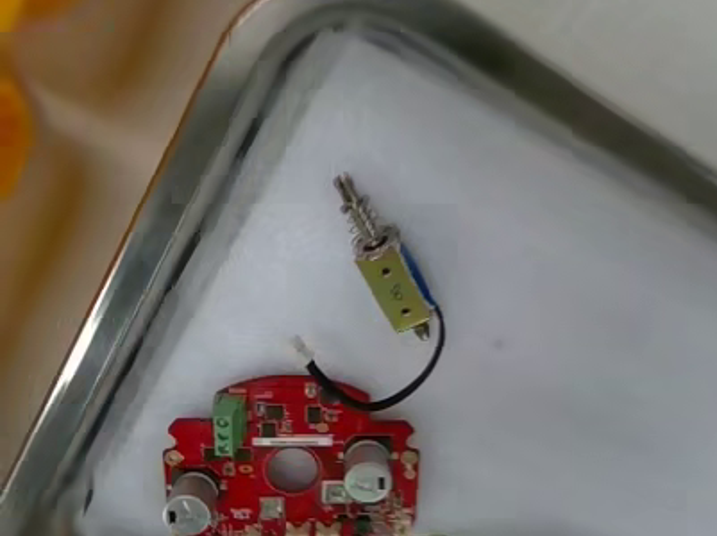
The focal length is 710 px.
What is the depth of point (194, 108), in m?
0.179
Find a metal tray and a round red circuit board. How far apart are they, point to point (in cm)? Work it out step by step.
Metal tray: pixel (269, 49), depth ≈ 17.5 cm
Round red circuit board: pixel (288, 485), depth ≈ 25.7 cm
Offset in the image plane ≈ 13.7 cm
Depth offset = 25.7 − 17.5 = 8.2 cm
Total distance = √(offset in the image plane² + depth offset²) = √(13.7² + 8.2²) = 16.0 cm
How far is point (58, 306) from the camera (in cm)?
23.0
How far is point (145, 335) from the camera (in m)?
0.229
